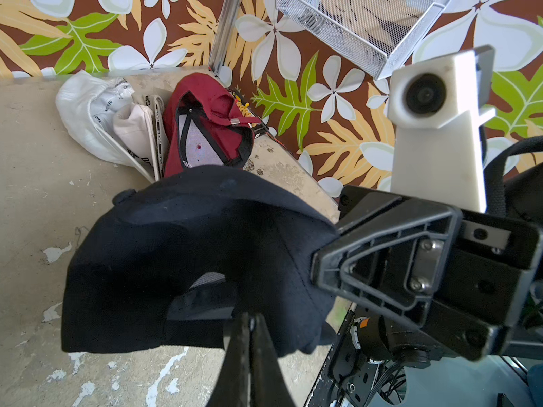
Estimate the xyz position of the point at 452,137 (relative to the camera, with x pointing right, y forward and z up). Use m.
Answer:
(0.098, 0.134, 0.034)

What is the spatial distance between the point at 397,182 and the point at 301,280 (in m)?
0.11

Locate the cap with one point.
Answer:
(195,239)

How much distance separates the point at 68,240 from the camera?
29.6 cm

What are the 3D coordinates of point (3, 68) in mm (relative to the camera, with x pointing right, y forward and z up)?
(-501, 379, 236)

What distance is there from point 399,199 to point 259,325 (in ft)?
0.36

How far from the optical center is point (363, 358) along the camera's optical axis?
41.8cm

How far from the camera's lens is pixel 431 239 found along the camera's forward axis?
0.13 meters

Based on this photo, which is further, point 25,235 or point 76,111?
point 76,111

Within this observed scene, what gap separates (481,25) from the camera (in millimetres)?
414

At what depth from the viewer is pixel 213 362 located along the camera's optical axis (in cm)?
31.2

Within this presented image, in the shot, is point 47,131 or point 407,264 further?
point 47,131

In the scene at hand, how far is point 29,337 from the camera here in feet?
0.77

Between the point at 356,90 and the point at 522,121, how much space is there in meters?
0.29

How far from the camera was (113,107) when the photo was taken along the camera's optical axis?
1.359ft

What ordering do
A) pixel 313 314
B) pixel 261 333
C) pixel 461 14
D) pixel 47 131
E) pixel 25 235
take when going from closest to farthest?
pixel 261 333, pixel 313 314, pixel 25 235, pixel 47 131, pixel 461 14

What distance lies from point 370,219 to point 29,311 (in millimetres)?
371

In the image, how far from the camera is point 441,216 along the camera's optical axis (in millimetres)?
124
